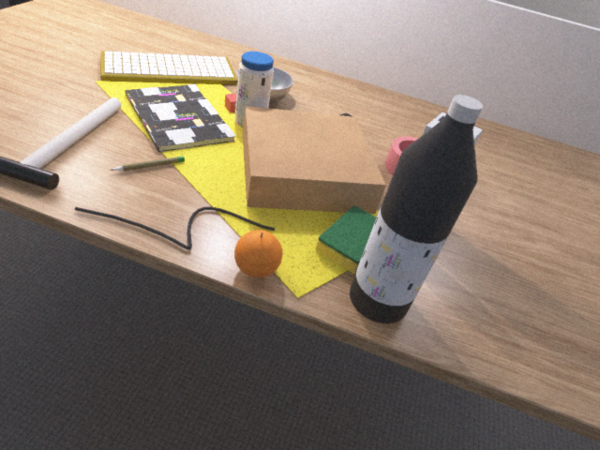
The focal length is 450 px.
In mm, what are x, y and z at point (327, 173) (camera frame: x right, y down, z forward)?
(46, -85, 749)

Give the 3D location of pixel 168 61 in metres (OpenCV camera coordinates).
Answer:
(-0.313, -0.389, 1.072)

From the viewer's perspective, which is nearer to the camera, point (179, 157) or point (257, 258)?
point (257, 258)

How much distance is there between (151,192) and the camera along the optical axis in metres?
0.740

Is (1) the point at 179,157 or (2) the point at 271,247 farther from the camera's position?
(1) the point at 179,157

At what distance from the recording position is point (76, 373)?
4.251 ft

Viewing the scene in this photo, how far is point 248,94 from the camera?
880mm

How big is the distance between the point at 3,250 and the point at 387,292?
151.8 cm

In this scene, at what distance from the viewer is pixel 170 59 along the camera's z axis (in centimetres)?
108.2

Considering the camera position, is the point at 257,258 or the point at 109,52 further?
the point at 109,52

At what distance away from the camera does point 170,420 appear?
1.244 m

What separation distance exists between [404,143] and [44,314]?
1.215 m

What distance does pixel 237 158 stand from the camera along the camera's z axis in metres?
0.850

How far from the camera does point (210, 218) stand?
0.717 metres

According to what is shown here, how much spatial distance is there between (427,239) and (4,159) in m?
0.640

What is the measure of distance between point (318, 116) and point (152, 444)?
0.949m

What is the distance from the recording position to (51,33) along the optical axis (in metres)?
1.120

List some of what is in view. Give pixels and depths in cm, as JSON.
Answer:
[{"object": "hammer", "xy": [55, 148], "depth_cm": 74.9}, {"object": "bottle", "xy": [417, 215], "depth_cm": 49.7}, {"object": "box", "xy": [308, 162], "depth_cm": 76.5}, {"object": "jar", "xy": [253, 82], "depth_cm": 86.4}]
